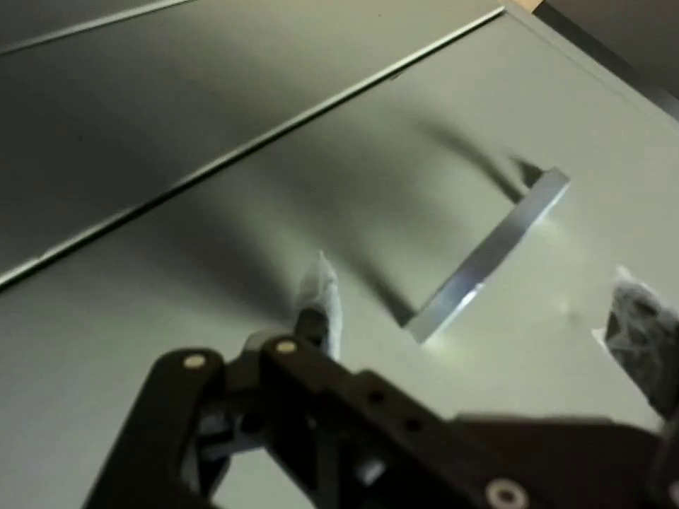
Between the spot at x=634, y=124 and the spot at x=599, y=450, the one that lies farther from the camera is the spot at x=634, y=124.
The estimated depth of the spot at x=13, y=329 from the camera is 15.2 centimetres.
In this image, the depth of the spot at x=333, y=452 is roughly 9.6 centimetres.
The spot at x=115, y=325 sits 16.0 centimetres from the camera.
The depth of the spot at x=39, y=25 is 21.6 centimetres.
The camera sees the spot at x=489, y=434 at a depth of 8.9 centimetres.
